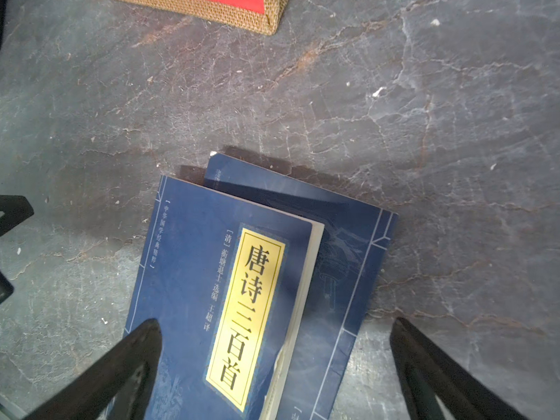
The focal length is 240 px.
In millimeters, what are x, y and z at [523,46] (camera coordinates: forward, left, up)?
(123, -128, 80)

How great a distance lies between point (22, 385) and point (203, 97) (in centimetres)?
34.8

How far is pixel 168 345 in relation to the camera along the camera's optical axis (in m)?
0.160

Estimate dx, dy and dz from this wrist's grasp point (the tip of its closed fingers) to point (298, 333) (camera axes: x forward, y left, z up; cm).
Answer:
(4.8, -1.2, -2.1)

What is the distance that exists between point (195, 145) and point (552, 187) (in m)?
0.222

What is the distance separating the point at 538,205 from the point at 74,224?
36.7cm

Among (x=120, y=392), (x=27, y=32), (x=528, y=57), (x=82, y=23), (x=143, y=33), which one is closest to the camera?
(x=120, y=392)

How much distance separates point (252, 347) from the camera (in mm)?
135

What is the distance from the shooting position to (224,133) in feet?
0.606

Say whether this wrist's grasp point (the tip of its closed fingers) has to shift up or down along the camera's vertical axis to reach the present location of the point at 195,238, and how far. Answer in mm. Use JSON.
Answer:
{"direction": "up", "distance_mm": 30}

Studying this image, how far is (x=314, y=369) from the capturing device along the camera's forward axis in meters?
0.141

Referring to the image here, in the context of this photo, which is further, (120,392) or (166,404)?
(166,404)

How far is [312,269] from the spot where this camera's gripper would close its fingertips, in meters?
0.051

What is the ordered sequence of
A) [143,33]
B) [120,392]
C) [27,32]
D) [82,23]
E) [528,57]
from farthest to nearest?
[27,32], [82,23], [143,33], [528,57], [120,392]

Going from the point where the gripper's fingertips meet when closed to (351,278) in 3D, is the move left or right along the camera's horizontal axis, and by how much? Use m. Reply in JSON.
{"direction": "right", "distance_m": 0.042}

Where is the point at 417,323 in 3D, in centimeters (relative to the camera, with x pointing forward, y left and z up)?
(13.3, -7.6, -5.8)

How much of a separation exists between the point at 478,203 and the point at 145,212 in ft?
0.792

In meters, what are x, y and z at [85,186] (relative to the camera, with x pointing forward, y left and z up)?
(0.241, 0.202, 0.023)

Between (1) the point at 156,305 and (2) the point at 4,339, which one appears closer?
(1) the point at 156,305

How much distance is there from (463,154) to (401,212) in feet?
0.141

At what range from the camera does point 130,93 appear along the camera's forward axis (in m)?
0.226

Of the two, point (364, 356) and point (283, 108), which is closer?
point (364, 356)

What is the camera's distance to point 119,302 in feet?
0.699

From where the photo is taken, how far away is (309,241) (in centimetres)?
12.6

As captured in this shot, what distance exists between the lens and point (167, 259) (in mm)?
165

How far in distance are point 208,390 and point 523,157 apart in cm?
21.3

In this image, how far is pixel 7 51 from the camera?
32.0 cm
